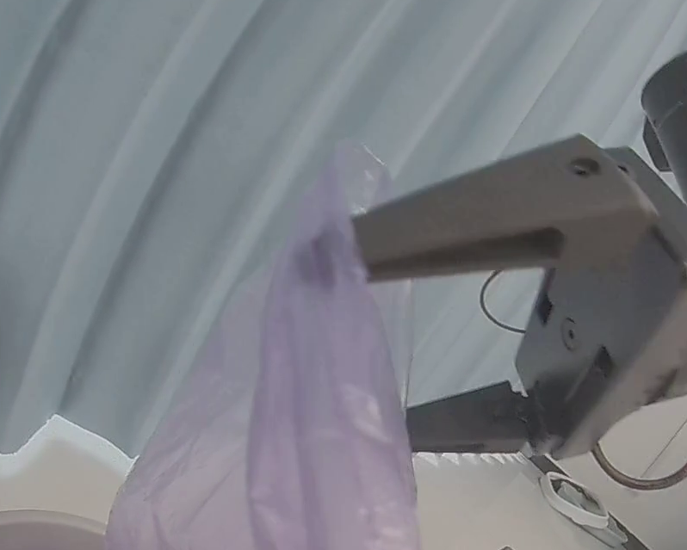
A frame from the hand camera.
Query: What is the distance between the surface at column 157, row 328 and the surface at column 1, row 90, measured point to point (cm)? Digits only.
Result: 35.9
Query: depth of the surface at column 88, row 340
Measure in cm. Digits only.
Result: 57.3
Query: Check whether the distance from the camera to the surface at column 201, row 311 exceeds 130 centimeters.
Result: No
